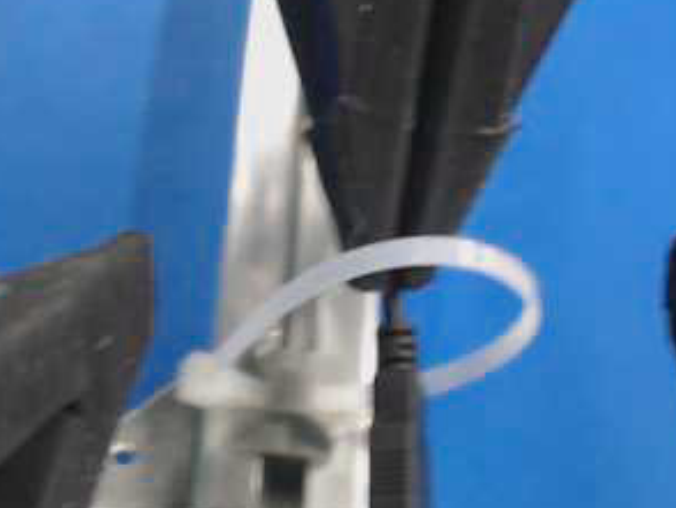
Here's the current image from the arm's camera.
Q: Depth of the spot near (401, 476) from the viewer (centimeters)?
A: 21.1 centimeters.
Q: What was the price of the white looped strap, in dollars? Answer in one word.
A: Unknown
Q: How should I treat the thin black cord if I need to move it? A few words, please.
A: Gently, without yanking or kinking it
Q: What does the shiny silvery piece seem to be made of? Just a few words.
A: Metal, by the look of it
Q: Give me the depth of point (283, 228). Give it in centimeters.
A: 28.1 centimeters.
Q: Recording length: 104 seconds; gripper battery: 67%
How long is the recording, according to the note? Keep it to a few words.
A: 104 seconds
